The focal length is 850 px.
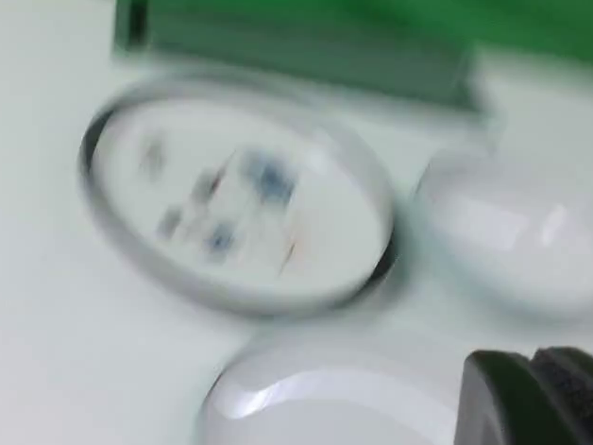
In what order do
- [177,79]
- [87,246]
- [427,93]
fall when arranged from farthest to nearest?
[427,93]
[177,79]
[87,246]

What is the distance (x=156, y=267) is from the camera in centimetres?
41.8

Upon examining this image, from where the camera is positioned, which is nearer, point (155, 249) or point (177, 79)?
point (155, 249)

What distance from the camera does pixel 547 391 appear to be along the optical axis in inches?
4.21

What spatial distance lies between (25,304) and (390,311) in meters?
0.182

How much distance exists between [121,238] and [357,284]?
122 millimetres

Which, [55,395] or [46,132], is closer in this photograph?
[55,395]

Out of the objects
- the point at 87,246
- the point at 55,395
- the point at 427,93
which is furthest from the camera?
the point at 427,93

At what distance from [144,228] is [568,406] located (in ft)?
1.132

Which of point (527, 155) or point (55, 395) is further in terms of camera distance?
point (527, 155)

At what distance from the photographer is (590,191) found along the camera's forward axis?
1.839ft

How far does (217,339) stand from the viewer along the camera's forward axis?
0.408 m

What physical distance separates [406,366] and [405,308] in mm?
34

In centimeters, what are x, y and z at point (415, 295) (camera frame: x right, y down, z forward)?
(6.2, 3.8, 45.6)

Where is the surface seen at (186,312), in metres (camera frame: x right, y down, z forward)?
(-0.053, 0.044, 0.412)

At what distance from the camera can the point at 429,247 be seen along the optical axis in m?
0.484

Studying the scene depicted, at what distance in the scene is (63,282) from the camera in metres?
0.401

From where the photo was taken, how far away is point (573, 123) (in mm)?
598

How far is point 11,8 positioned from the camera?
1.658ft

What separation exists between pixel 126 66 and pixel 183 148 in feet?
0.241

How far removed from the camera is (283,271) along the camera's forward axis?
43.4 centimetres

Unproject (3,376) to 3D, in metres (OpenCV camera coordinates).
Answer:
(-0.128, 0.068, 0.364)
